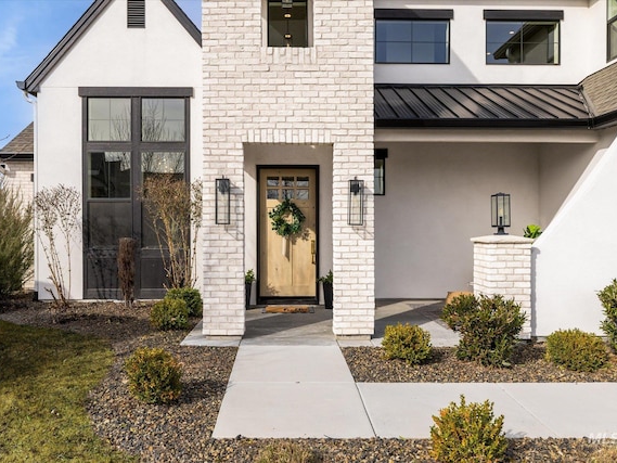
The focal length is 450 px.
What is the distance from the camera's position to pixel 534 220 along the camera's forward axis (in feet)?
33.1

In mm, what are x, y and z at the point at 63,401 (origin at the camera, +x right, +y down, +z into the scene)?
(-2391, 1661, 4317)

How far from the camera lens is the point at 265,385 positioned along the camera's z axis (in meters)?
4.80

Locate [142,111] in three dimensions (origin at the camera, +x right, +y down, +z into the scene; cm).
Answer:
(-352, -255, 942)

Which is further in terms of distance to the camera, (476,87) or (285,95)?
(476,87)

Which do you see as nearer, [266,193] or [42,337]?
[42,337]

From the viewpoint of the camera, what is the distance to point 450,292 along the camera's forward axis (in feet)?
30.6

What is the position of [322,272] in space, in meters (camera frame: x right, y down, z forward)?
(0.29, 0.85, 9.25)

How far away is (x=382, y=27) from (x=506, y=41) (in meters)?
2.83

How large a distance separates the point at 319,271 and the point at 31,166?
8330 mm

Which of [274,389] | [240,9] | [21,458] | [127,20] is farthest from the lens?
[127,20]

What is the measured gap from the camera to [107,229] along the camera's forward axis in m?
9.37

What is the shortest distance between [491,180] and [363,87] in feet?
15.9

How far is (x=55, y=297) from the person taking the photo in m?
9.43

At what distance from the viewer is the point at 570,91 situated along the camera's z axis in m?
9.73

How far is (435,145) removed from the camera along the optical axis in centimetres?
997

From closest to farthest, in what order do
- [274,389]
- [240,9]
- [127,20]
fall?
[274,389], [240,9], [127,20]

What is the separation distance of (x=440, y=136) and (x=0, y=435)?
7728 millimetres

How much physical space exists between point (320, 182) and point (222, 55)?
3539 mm

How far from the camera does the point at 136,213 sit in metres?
9.38

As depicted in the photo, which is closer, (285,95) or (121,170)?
(285,95)

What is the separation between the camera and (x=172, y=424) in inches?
149

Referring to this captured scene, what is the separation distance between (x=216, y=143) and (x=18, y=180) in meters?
8.14
